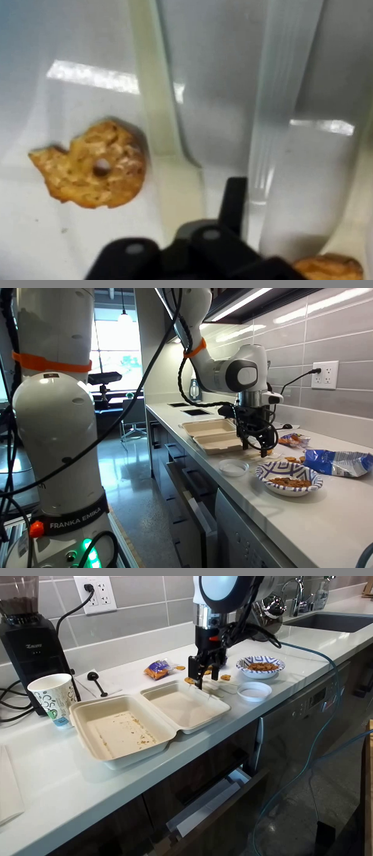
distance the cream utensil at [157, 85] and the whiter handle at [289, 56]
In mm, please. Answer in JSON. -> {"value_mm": 47}
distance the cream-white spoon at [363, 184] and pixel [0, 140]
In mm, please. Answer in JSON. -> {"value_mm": 136}
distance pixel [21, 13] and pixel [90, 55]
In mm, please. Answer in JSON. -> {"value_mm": 24}
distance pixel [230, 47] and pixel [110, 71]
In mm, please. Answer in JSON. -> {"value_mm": 42}
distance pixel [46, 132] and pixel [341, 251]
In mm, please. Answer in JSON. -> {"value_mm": 122}
